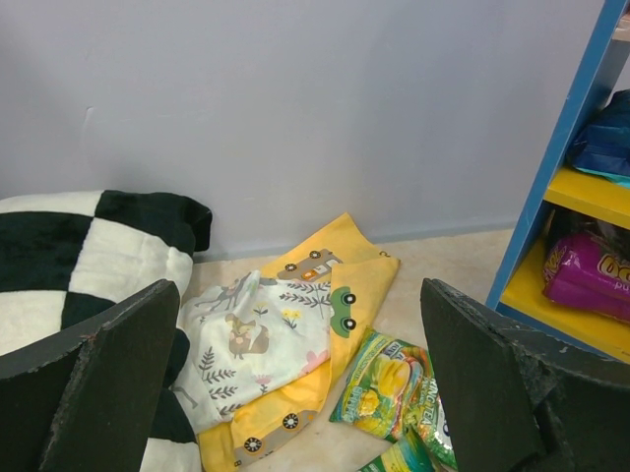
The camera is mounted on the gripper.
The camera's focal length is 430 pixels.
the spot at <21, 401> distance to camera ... 0.063 metres
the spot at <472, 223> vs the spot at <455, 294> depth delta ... 0.671 metres
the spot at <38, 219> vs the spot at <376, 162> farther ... the spot at <376, 162>
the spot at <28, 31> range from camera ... 0.478 metres
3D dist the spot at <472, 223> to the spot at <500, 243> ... 0.073 metres
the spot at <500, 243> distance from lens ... 0.738 metres
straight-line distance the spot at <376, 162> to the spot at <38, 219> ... 0.473 metres
